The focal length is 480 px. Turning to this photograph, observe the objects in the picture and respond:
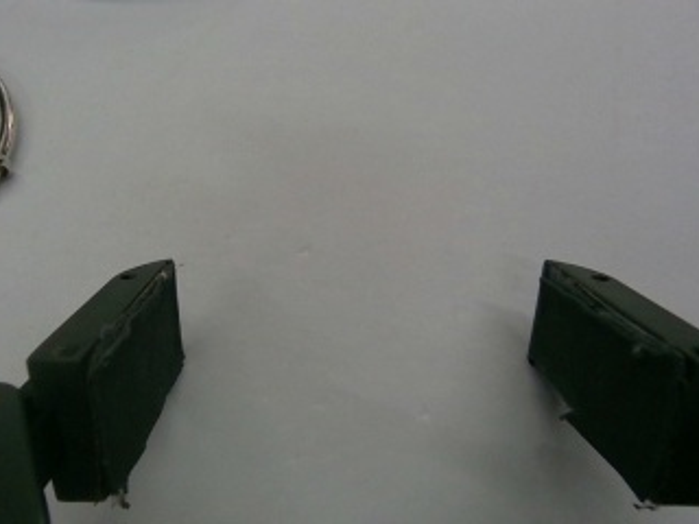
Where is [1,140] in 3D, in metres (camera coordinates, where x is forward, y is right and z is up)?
(0.123, -0.096, 0.033)

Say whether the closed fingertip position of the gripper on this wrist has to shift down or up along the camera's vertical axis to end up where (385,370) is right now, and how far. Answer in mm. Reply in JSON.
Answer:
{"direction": "down", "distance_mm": 17}

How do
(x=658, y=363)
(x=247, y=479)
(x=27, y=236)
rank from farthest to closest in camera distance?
1. (x=27, y=236)
2. (x=247, y=479)
3. (x=658, y=363)

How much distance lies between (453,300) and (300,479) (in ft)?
0.172

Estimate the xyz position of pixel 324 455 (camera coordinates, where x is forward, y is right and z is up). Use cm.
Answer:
(9.5, -0.5, -3.9)

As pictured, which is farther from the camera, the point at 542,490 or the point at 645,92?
the point at 645,92

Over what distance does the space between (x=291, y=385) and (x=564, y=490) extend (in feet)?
0.191

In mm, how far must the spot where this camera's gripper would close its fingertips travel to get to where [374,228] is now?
19

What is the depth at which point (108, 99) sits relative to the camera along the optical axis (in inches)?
5.37

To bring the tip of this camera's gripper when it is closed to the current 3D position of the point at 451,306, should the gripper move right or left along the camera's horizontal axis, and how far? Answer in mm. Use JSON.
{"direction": "right", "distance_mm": 23}

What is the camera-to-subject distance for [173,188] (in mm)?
123

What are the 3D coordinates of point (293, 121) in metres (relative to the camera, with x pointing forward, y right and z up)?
(0.137, -0.016, 0.041)

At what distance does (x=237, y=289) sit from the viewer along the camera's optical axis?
0.363 feet

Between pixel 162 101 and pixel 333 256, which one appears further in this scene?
pixel 162 101

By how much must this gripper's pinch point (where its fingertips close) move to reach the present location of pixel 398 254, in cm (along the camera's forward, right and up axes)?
(0.6, 1.1, 0.8)

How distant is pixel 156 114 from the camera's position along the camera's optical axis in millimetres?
135

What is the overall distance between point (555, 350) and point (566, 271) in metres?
0.014

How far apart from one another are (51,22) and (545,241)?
0.169 m

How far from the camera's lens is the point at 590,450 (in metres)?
0.101

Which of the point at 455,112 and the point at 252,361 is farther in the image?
the point at 455,112

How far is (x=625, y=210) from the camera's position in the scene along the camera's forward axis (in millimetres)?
131

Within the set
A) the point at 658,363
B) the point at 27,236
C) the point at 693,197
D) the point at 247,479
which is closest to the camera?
the point at 658,363

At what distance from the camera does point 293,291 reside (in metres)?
0.112

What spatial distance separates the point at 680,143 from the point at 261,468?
14.6 centimetres

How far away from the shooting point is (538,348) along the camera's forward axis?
0.100 metres

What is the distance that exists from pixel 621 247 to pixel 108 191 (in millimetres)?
133

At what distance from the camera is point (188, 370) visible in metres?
0.101
